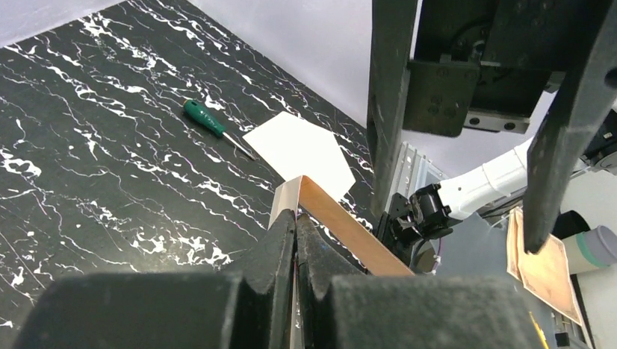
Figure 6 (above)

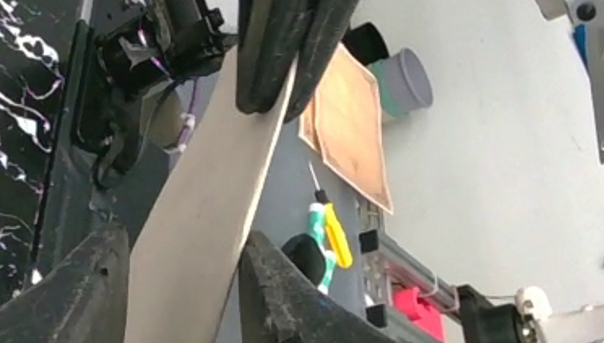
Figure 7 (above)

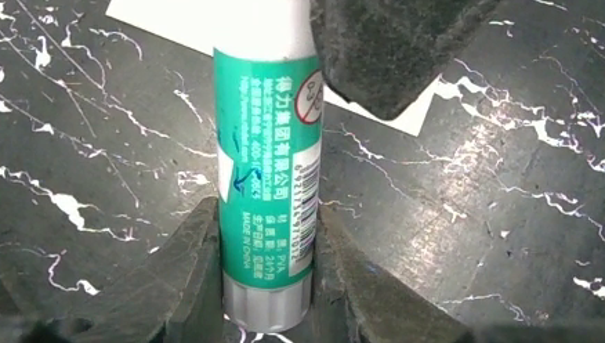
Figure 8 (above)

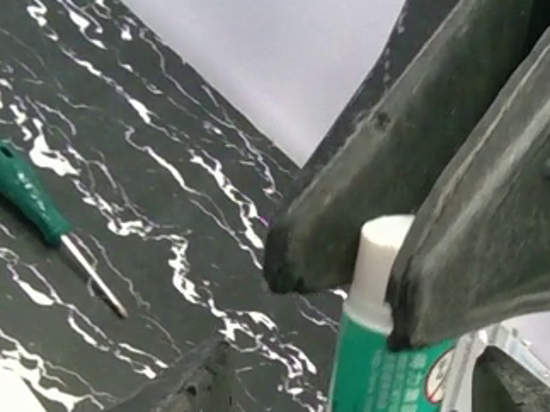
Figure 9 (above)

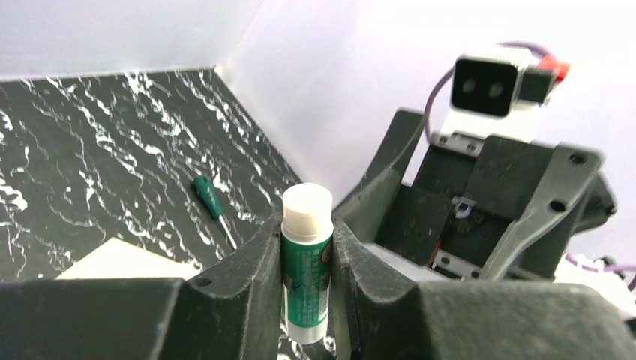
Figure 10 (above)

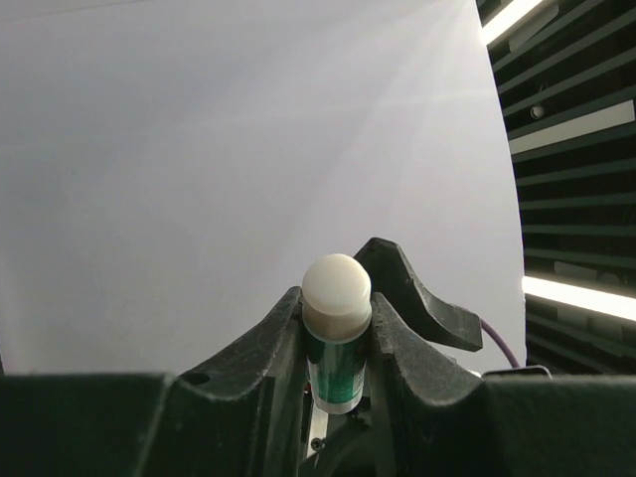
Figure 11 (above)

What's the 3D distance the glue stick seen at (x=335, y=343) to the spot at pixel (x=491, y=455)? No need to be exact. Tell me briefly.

Just about 89 mm.

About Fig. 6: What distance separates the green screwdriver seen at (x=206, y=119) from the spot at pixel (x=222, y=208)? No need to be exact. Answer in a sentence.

It comes to 171 mm.

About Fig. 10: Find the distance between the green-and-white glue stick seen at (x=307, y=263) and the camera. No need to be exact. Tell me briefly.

117 mm from the camera.

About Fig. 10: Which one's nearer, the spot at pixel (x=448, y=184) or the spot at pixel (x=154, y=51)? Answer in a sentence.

The spot at pixel (x=448, y=184) is the nearer one.

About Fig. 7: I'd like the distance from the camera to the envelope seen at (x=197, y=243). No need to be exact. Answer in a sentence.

Its depth is about 148 mm.

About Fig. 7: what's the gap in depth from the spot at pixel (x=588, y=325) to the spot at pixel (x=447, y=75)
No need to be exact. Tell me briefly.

About 1937 mm further away.

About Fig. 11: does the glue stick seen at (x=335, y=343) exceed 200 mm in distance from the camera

nope

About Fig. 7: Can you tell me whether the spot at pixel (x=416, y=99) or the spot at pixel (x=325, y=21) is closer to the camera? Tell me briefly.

The spot at pixel (x=325, y=21).

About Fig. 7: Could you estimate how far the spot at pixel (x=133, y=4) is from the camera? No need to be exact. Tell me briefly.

Looks like 688 mm.

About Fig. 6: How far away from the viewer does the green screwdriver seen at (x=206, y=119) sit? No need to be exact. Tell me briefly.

Approximately 581 mm.

